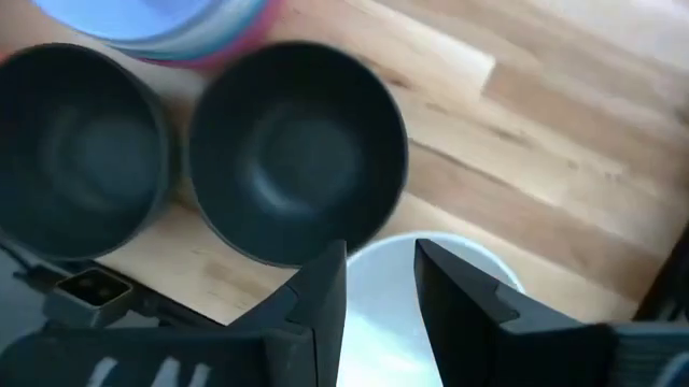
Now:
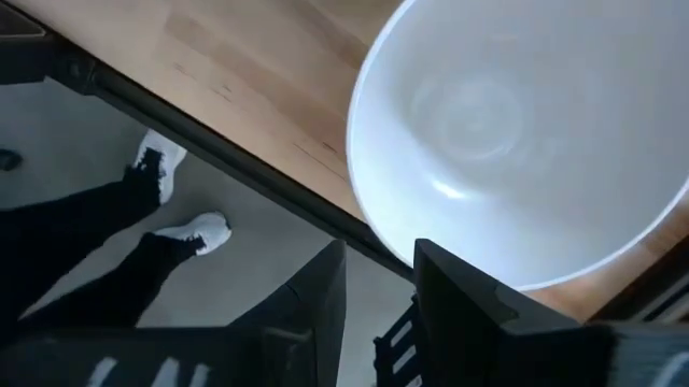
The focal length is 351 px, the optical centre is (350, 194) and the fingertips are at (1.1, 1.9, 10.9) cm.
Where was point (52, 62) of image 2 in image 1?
[133, 301]
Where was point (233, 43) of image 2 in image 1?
[247, 276]
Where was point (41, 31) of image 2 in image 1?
[130, 287]
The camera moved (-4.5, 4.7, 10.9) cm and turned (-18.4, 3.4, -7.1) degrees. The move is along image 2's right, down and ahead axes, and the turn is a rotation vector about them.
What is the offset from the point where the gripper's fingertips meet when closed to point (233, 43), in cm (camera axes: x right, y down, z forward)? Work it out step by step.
Match in image 1: (247, 276)
Lens distortion: small
Corrected for the turn = (247, 276) rotated by (18.4, -3.4, 7.1) degrees = (223, 148)
Parallax in y = 148 - 43 = 105 px
Pixels from centre = 148 - 194 = -46 px
Depth = (focal length × move down - pixels from centre × move ahead) / parallax = (351 × 4.7 - (-46) × 10.9) / 105 = (1649.7 - (-501.4)) / 105 = 2151.1 / 105 = 20.5 cm
Right of the camera = (x - centre x) × depth / focal length = (233 - 350) × 20.5 / 351 = -6.8 cm
Down from the camera = (y - centre y) × depth / focal length = (43 - 194) × 20.5 / 351 = -8.8 cm
Offset = (right, down, depth) - fingertips = (-6.8, -8.8, 20.5) - (1.1, 1.9, 10.9) = (-7.9, -10.7, 9.6) cm
Between the fingers? no
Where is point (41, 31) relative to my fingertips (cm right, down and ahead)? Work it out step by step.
Match in image 1: (130, 287)
Lens distortion: small
Corrected for the turn = (130, 287) rotated by (18.4, -3.4, 7.1) degrees = (102, 144)
Parallax in y = 144 - 31 = 113 px
Pixels from centre = 144 - 194 = -50 px
Depth = (focal length × move down - pixels from centre × move ahead) / parallax = (351 × 4.7 - (-50) × 10.9) / 113 = (1649.7 - (-545)) / 113 = 2194.7 / 113 = 19.4 cm
Right of the camera ≈ -17.3 cm
Down from the camera ≈ -9.2 cm
Offset = (right, down, depth) - fingertips = (-17.3, -9.2, 19.4) - (1.1, 1.9, 10.9) = (-18.4, -11.1, 8.5) cm
Between the fingers? no
